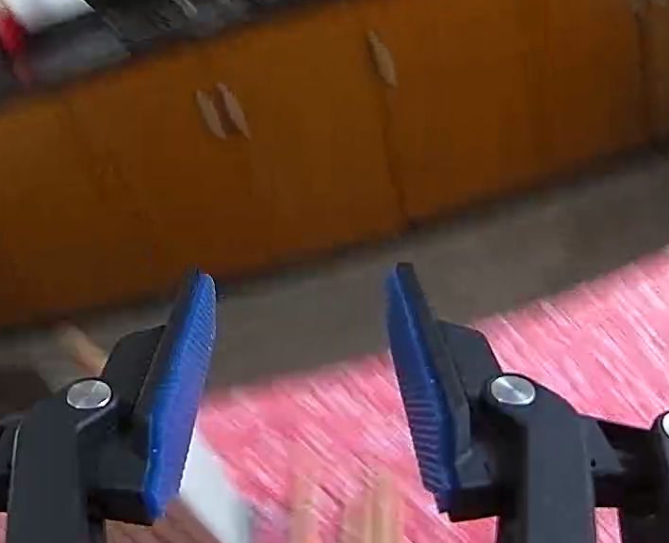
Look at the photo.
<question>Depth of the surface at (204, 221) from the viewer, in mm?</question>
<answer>1490</answer>
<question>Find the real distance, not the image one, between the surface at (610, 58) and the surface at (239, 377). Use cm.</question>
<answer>125.3</answer>
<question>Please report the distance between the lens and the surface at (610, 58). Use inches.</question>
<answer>53.6</answer>
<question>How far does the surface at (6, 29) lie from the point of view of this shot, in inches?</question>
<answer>60.6</answer>
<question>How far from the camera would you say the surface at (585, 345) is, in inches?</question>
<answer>16.0</answer>
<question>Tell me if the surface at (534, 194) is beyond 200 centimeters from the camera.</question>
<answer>No.</answer>
